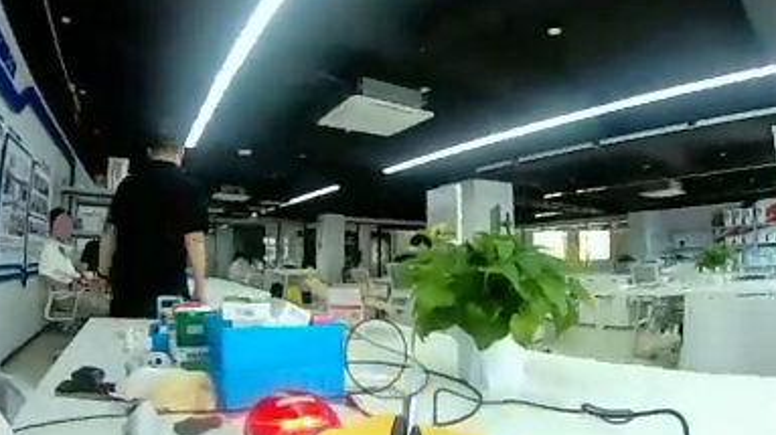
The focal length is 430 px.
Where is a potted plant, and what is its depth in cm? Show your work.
Pixel: (489, 292)
Edges: (433, 244), (531, 338)
Size in the image = sqrt((531 - 433)**2 + (338 - 244)**2) = 136 px
Physical size ~ 25.1 cm
Distance = focal length * physical size / size in the image = 430 * 25.1 / 136 = 79.4 cm
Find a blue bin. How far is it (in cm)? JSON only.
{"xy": [276, 361], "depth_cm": 61.8}
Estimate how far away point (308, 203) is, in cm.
570.4
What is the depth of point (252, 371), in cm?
59.1
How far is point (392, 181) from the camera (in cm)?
556.4
